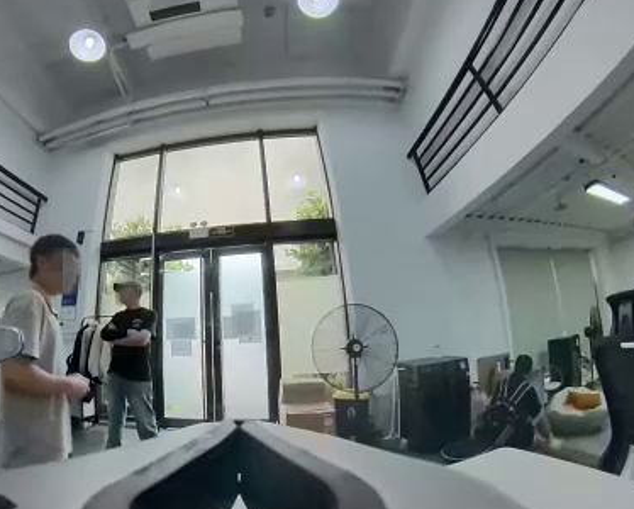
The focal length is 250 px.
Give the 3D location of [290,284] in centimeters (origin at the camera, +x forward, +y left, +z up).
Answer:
(351.2, 35.1, -40.4)

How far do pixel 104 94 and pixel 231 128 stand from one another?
2832 mm

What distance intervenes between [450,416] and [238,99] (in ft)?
16.27

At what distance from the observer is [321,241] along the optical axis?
378.9 cm

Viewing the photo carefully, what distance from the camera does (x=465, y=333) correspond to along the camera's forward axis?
11.038 feet

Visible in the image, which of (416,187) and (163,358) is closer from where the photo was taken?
(163,358)

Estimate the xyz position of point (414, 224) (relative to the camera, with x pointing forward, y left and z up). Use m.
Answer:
(3.739, -1.382, 0.430)

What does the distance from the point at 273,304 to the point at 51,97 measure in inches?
228.35

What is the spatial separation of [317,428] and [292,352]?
46.38 inches

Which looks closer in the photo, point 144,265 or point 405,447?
point 405,447

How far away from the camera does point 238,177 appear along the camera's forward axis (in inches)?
155.08

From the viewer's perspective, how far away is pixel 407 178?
13.032 feet

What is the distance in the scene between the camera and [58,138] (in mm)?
3018

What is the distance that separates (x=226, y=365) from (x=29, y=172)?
4.78 m

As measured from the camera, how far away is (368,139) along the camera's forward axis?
413.8cm

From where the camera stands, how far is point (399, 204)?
3809 millimetres

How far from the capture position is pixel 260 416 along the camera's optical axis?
2.84 m

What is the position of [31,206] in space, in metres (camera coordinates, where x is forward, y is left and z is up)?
(2.596, 4.649, 1.094)

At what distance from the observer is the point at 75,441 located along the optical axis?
4.912 ft

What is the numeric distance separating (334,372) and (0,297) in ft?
18.20
